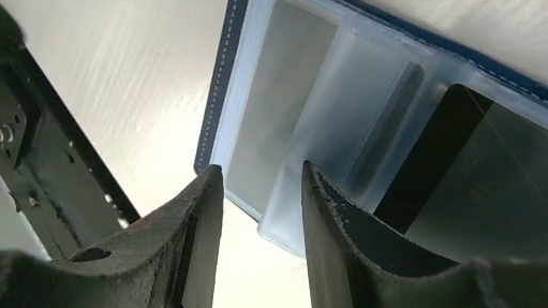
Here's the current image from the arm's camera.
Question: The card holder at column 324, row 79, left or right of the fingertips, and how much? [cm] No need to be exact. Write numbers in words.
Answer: Two centimetres to the right

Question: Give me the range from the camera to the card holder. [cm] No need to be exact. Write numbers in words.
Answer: Fourteen centimetres

